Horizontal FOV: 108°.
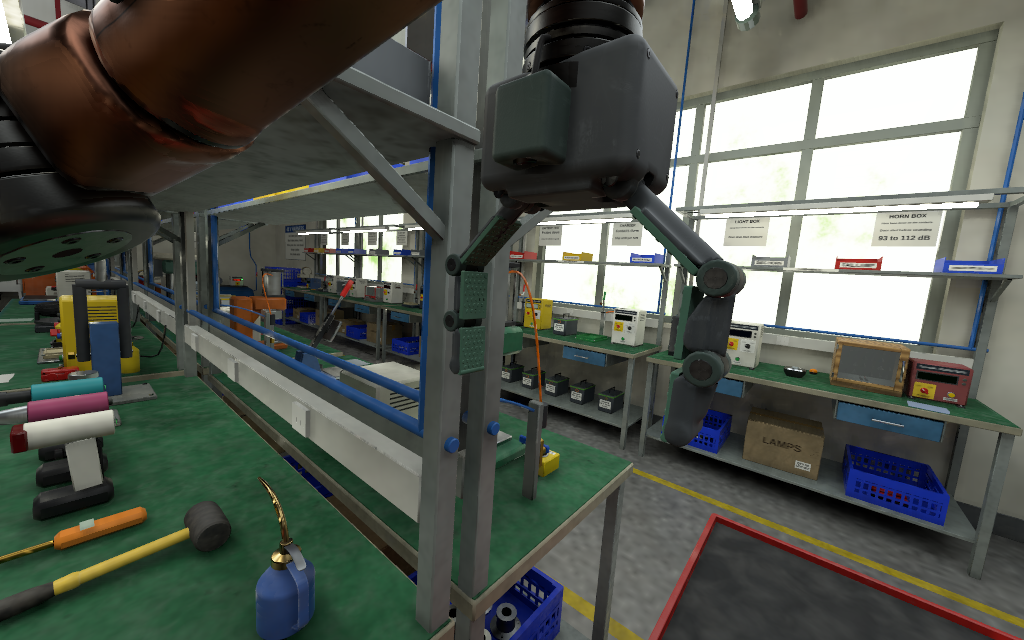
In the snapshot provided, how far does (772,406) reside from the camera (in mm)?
2986

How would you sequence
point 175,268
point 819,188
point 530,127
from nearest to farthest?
1. point 530,127
2. point 175,268
3. point 819,188

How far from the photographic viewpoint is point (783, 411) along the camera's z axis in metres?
2.941

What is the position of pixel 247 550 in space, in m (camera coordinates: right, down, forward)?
(-0.503, 0.438, 0.706)

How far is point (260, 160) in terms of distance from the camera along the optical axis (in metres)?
0.664

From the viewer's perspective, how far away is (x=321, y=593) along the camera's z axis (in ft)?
2.050

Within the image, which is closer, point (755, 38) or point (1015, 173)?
point (1015, 173)

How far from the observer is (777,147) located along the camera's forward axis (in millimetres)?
2947

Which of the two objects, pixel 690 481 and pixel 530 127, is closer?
pixel 530 127

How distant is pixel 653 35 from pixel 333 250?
6.188 metres

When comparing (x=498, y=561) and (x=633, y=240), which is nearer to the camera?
(x=498, y=561)

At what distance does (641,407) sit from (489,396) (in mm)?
3355

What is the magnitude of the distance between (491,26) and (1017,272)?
3.432m

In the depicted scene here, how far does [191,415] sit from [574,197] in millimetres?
1613

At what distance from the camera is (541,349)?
4.414m

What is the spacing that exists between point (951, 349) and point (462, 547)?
3.368m

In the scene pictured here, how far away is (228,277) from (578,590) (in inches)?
414.22

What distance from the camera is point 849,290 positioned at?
283.8cm

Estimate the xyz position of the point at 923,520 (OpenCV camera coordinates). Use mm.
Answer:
(2272, 1107, 2051)

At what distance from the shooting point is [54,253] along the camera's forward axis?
0.719 ft

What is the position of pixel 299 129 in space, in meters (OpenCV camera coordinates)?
(-0.283, -0.253, 0.494)

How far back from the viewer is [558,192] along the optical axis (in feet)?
0.631

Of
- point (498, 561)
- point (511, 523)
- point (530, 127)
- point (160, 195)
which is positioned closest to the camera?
point (530, 127)
